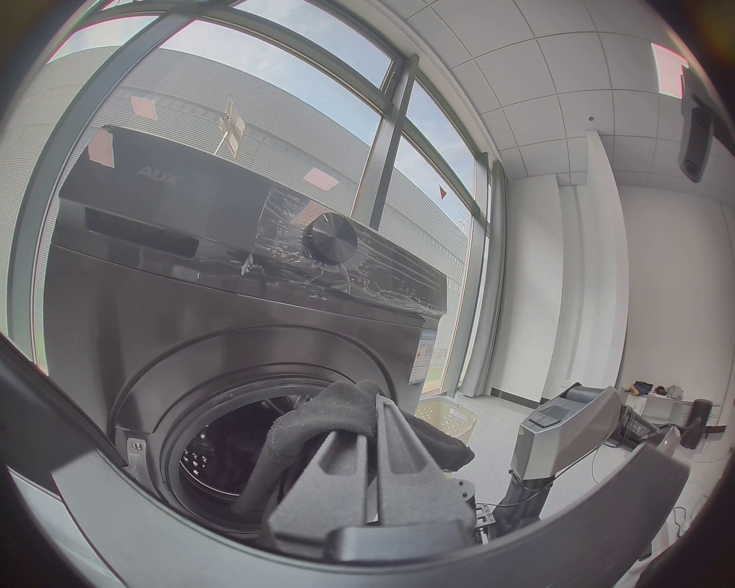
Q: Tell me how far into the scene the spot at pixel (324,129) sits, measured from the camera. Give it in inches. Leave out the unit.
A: 34.7
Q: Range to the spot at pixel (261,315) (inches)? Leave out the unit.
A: 7.3
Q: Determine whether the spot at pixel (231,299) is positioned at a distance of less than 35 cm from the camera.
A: Yep
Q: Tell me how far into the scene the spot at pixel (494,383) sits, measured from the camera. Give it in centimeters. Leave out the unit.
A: 200.4
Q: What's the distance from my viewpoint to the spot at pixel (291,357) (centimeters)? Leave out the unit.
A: 21.6
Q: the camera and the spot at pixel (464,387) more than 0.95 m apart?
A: Yep
